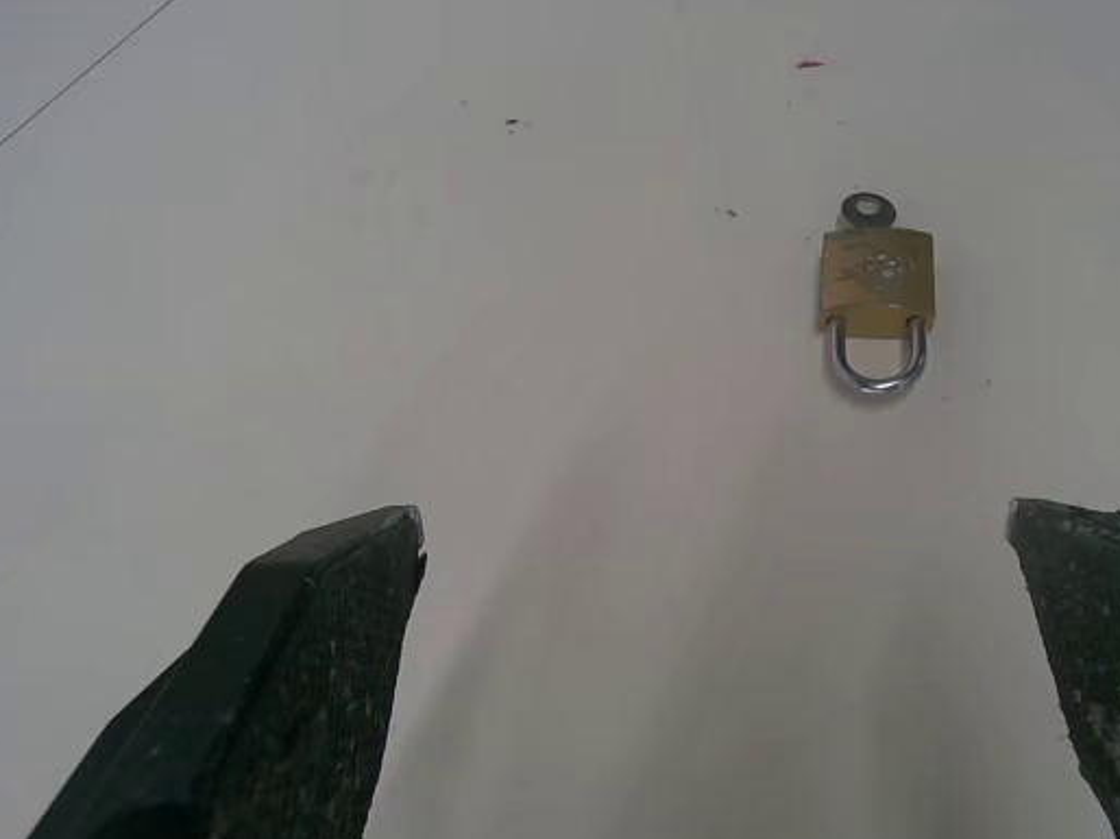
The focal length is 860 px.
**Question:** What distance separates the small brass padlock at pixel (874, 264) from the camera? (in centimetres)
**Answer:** 17.8 cm

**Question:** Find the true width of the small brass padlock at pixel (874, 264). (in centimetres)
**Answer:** 2.2 cm

